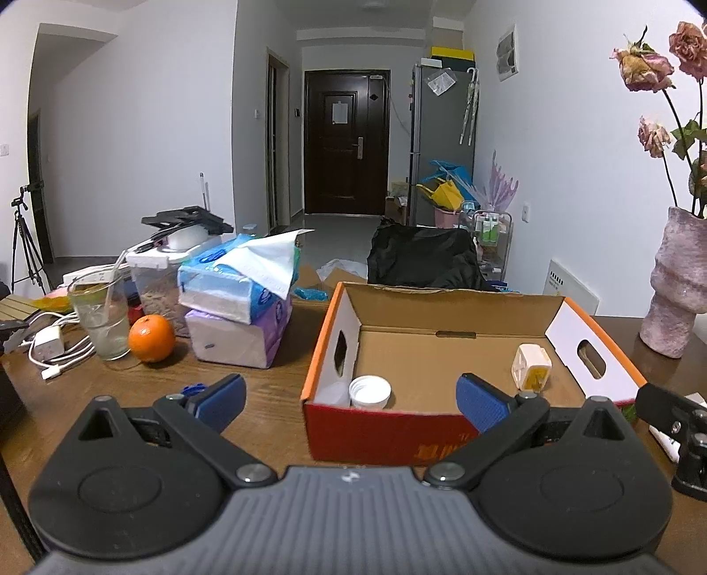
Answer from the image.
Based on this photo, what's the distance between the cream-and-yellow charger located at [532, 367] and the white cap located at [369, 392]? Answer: They're about 18.0cm apart.
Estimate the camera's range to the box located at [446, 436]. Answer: 22.9cm from the camera.
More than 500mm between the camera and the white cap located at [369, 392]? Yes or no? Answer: No
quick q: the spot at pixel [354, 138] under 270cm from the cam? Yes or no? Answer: No
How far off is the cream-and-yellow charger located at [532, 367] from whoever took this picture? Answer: Roughly 31.7cm.
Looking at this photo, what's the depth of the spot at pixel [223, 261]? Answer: 33.7cm, roughly.
